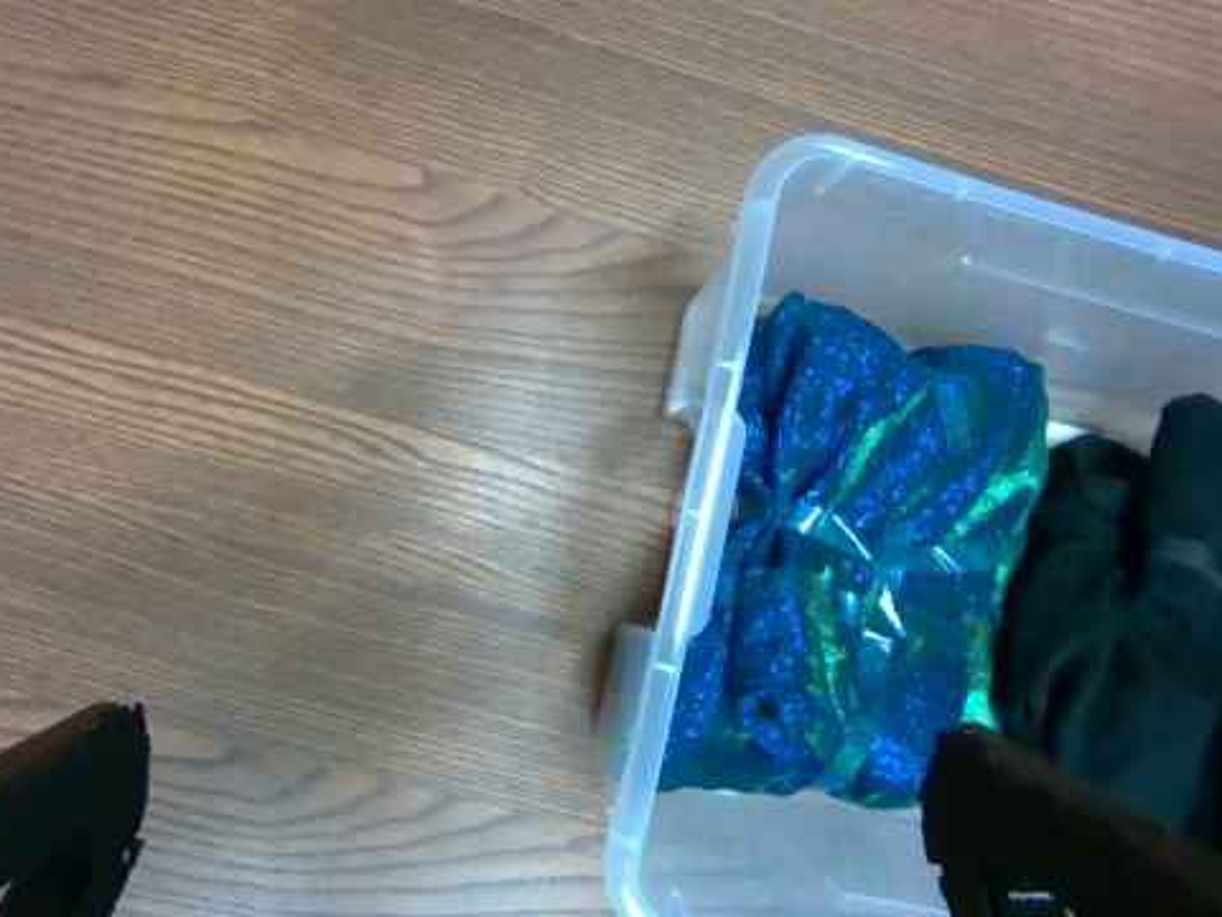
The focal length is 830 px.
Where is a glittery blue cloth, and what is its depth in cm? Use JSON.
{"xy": [836, 666], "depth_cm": 32.6}
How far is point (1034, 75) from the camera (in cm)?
44.7
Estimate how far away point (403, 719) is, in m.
0.39
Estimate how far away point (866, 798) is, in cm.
35.0
